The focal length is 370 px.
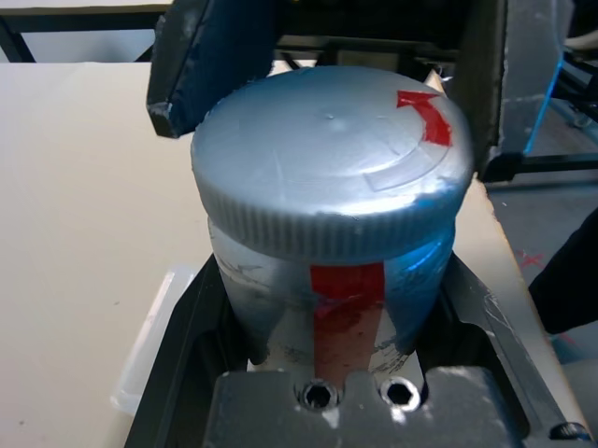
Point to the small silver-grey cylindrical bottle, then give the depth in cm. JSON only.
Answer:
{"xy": [331, 243], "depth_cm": 5.9}

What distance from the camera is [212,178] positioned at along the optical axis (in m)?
0.06

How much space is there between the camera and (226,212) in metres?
0.06

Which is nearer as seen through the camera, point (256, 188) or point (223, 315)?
point (256, 188)

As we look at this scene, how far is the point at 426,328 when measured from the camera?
91 mm

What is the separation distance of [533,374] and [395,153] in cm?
4.8

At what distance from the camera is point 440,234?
6.7 centimetres

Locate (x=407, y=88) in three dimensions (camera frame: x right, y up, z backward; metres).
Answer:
(0.024, 0.030, -0.080)

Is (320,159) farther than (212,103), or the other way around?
(212,103)

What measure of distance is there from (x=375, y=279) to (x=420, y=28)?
88mm

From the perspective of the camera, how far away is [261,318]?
0.08 meters

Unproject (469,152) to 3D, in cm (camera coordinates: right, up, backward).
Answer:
(3.1, 1.3, -6.8)

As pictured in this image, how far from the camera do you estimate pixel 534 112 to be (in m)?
0.06

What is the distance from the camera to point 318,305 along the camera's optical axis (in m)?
0.07

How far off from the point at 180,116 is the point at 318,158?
0.110ft

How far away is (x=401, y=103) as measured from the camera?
0.248 feet

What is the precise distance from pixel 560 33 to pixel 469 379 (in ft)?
0.21
